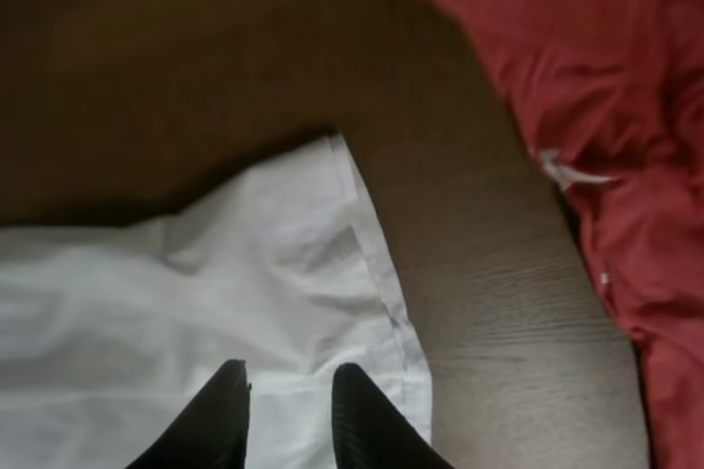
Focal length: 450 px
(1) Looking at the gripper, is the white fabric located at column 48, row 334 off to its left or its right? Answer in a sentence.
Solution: From the hand's current position, the white fabric located at column 48, row 334 is to the left.
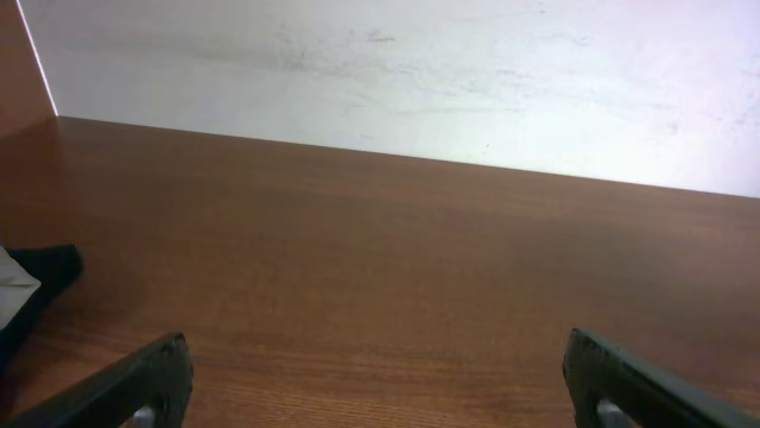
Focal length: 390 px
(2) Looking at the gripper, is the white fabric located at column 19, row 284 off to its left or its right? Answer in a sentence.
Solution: From the hand's current position, the white fabric located at column 19, row 284 is to the left.
